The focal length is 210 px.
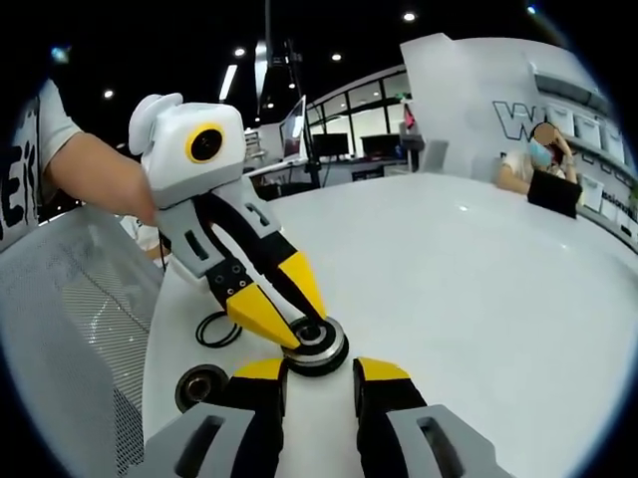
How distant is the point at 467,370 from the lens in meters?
0.097

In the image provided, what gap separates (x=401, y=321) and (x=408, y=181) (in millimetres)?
710

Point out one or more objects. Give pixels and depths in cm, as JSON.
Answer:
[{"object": "wheel", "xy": [319, 346], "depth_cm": 11.8}]

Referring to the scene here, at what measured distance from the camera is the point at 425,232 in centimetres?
29.9

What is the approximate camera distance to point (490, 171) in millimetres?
1579

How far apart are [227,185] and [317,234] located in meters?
0.199

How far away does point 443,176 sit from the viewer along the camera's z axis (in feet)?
2.866

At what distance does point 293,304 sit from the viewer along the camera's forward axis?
0.141m

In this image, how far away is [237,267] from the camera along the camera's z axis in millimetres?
120

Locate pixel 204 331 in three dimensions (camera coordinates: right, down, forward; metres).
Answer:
(-0.105, 0.070, 0.161)

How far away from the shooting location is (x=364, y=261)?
0.243 metres

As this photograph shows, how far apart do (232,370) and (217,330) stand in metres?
0.051

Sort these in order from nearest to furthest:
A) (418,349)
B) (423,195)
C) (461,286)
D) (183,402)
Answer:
(183,402) → (418,349) → (461,286) → (423,195)

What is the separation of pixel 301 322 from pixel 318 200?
0.466 meters

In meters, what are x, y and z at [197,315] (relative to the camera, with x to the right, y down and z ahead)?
(-0.125, 0.062, 0.182)

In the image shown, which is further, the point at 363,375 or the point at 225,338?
the point at 225,338

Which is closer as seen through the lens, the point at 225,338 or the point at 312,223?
the point at 225,338

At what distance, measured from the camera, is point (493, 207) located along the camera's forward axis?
39.5 centimetres
